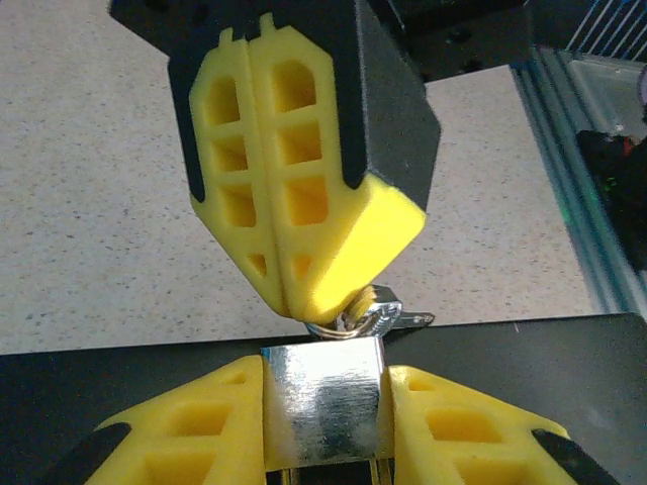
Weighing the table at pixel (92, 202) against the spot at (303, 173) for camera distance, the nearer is the spot at (303, 173).
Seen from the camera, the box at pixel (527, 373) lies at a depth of eleven centimetres.
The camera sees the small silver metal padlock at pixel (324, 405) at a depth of eight centimetres.
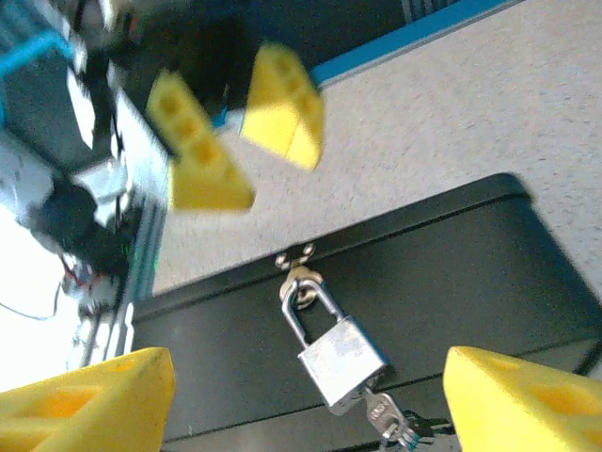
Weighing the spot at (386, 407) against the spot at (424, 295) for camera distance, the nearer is the spot at (386, 407).
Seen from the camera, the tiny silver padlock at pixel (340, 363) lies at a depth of fifteen centimetres.
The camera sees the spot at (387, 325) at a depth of sixteen centimetres.
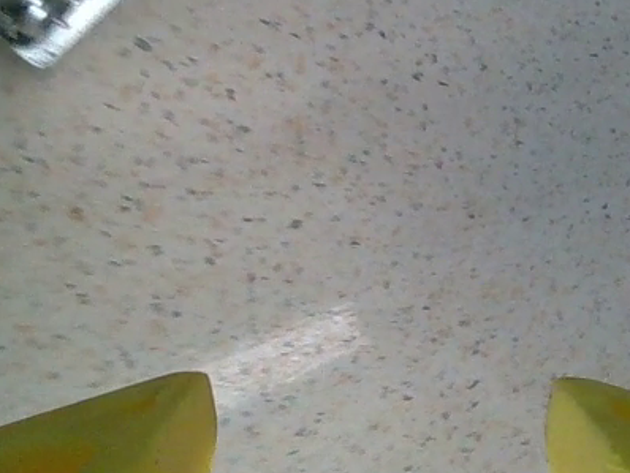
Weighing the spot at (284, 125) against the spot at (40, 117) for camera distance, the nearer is the spot at (40, 117).
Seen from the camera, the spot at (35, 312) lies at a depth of eighteen centimetres.
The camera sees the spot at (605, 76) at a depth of twenty-seven centimetres.
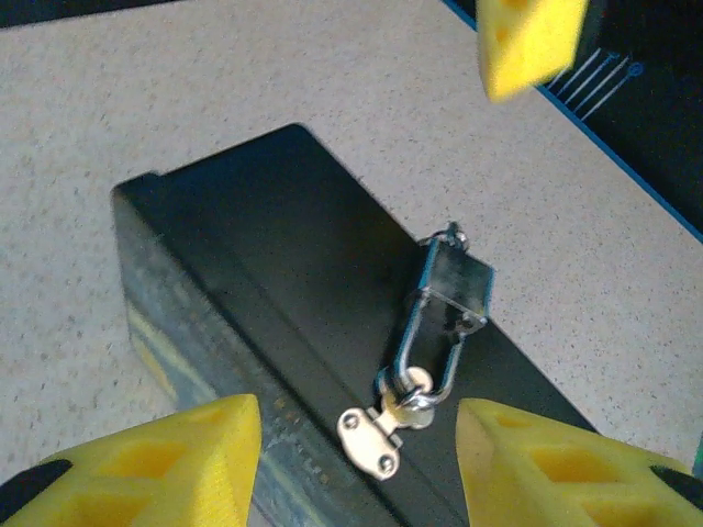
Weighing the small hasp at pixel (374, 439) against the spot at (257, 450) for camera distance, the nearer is the spot at (257, 450).
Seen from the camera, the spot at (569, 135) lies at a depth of sixty-two centimetres.
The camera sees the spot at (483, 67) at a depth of fourteen centimetres.
